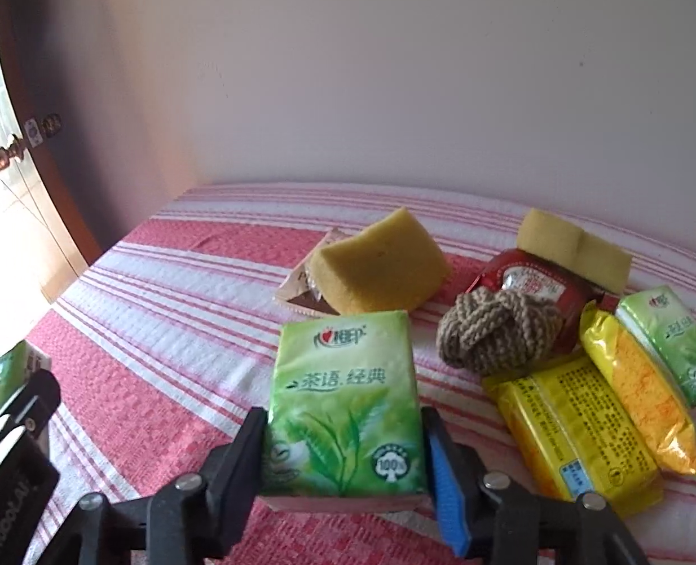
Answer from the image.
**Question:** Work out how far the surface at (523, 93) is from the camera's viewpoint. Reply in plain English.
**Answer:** The surface at (523, 93) is at a depth of 22 cm.

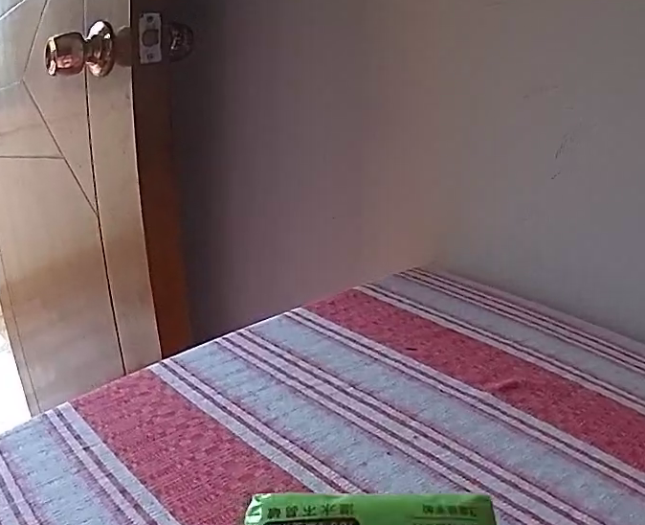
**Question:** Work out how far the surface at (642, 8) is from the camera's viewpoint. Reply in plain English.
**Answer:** The surface at (642, 8) is at a depth of 31 cm.

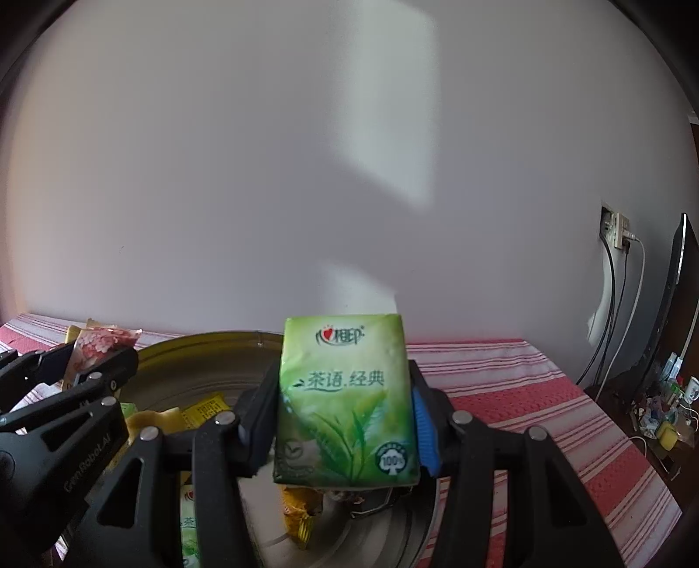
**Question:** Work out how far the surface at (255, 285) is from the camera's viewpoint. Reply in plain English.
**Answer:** The surface at (255, 285) is at a depth of 33 cm.

